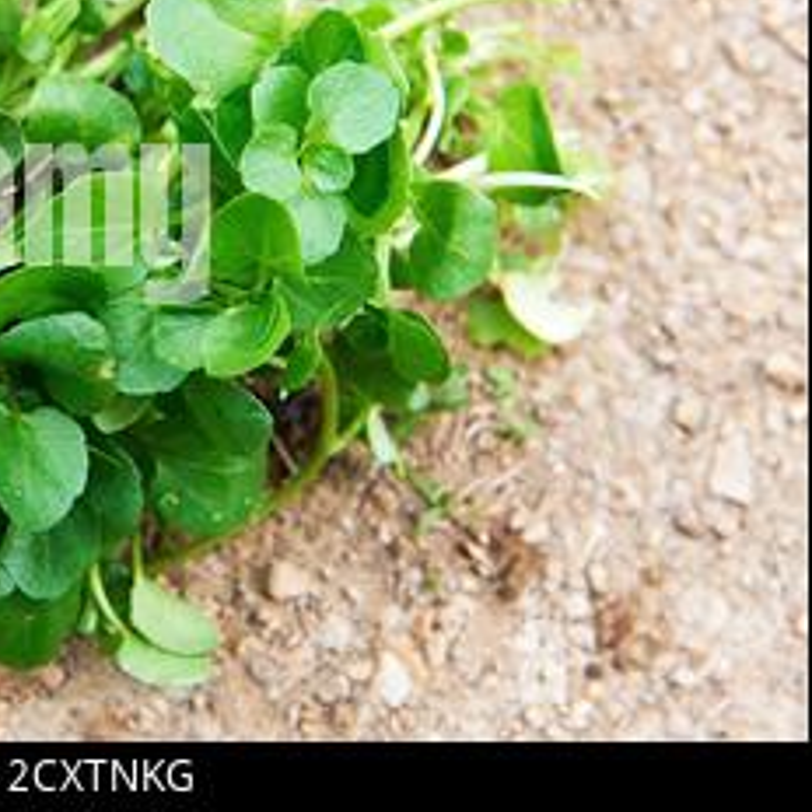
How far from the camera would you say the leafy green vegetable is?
0.59 meters
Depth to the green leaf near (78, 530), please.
0.60 meters
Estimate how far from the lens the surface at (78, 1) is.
0.63 meters
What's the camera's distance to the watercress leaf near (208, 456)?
0.61 meters
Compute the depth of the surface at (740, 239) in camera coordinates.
0.71 meters
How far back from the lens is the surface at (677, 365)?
0.70 meters
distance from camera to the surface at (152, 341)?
0.58 meters
